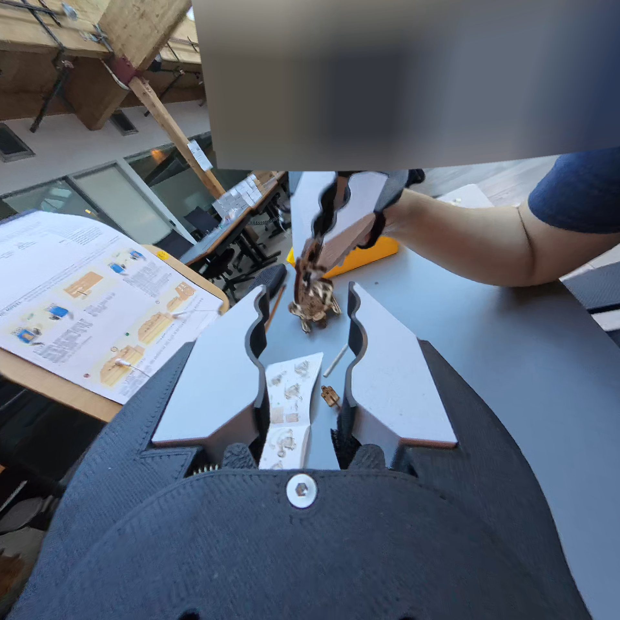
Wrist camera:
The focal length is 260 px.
1. Estimate how far the surface at (186, 294) lies from the surface at (84, 8) in the physical scene.
Options: 9.7 ft | 18.2 ft
18.2 ft
2. Estimate how far the surface at (10, 181) lies from the surface at (134, 289) in the physical scene.
Options: 9.1 ft | 15.3 ft
15.3 ft
3. Estimate how far the surface at (597, 583) lies from the surface at (43, 179) in the physical scene.
Options: 5.9 ft | 18.2 ft | 3.3 ft | 10.3 ft
18.2 ft
4. From this vantage point, how far off is the surface at (10, 181)?
Options: 10.7 ft | 5.0 ft | 23.1 ft
10.7 ft
5. is the surface at (597, 583) further away than 0.3 ft from cam
Options: No | Yes
Yes
